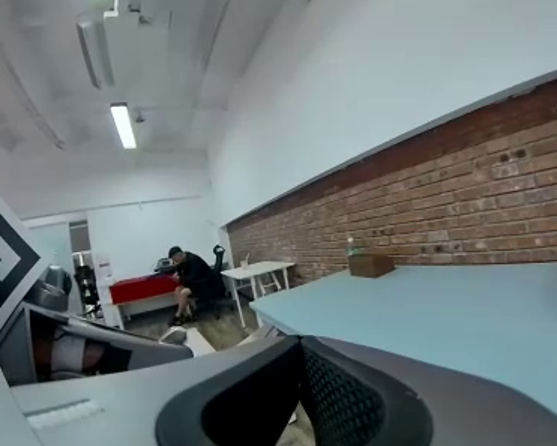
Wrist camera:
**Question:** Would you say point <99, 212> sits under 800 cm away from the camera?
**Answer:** yes

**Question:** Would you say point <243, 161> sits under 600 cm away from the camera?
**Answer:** yes

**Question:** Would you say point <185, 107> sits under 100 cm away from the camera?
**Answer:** no

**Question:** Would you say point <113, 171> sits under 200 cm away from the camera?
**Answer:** no

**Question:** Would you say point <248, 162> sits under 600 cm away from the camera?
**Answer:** yes

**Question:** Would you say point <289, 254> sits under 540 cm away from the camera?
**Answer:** yes

